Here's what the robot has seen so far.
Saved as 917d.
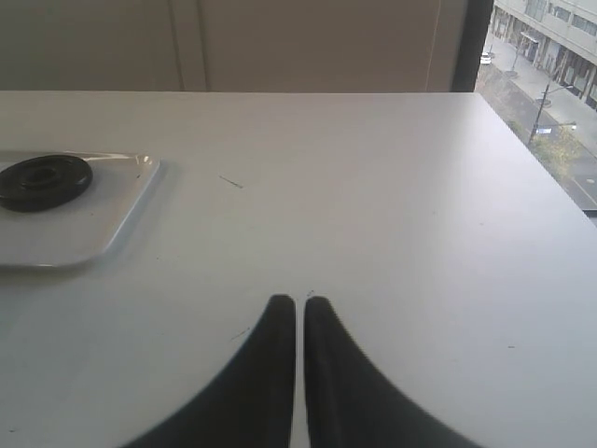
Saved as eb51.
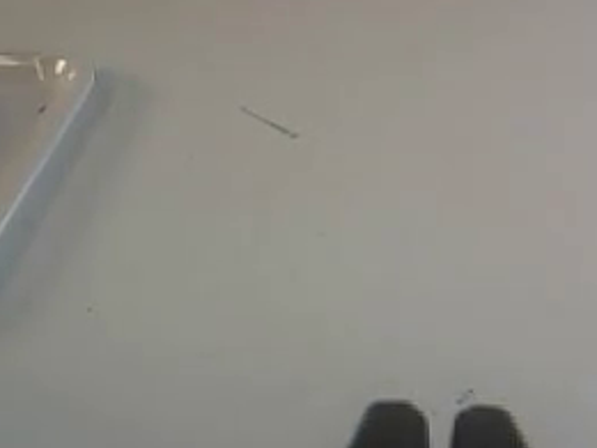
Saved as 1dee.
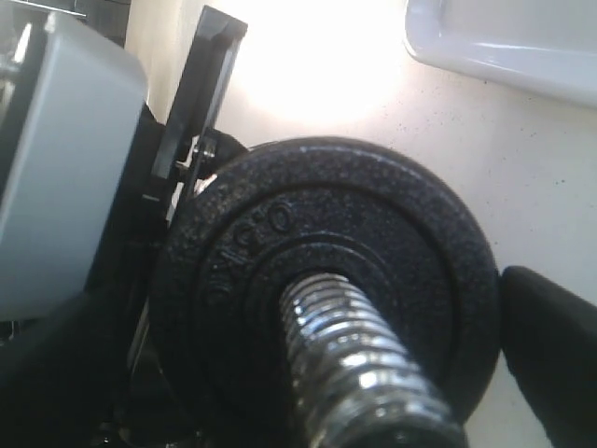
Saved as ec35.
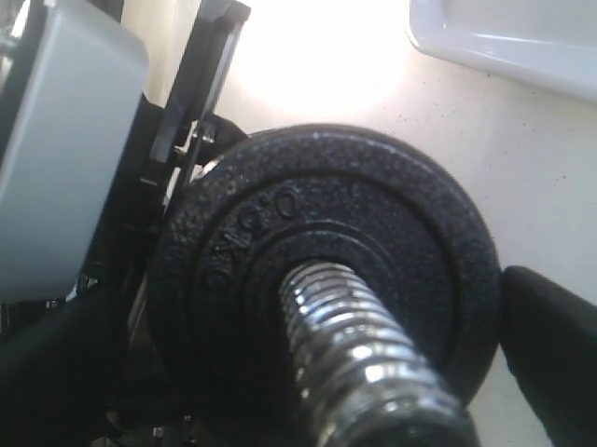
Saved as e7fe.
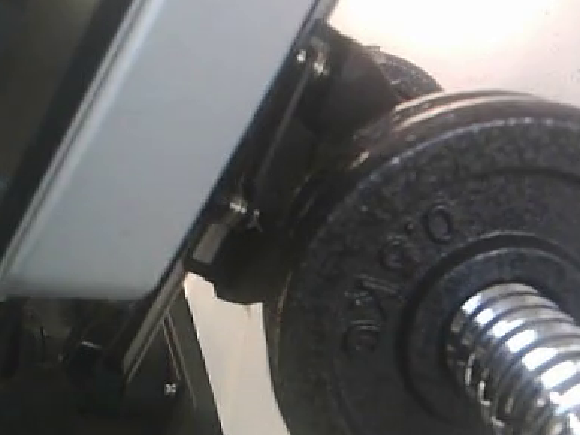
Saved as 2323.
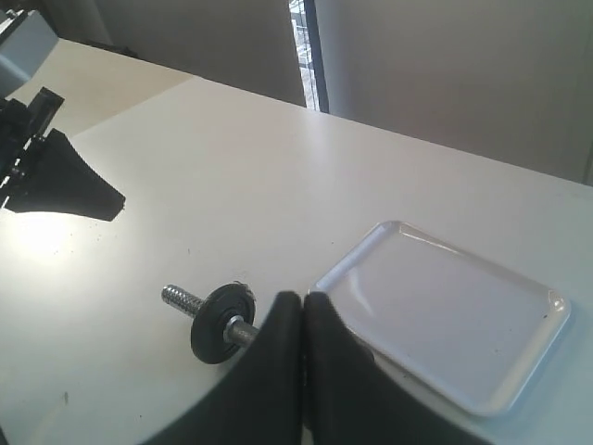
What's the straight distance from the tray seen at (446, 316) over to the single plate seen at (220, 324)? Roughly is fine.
10 in

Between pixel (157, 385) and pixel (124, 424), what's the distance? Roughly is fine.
2 in

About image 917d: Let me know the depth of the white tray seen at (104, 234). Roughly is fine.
16 in

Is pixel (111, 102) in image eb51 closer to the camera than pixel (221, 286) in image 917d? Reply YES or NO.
NO

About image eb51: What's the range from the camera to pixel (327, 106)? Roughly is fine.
20 in

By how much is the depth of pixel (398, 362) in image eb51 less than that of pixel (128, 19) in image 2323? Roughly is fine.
79 in

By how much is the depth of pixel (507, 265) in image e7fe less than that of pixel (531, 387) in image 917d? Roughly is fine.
6 in

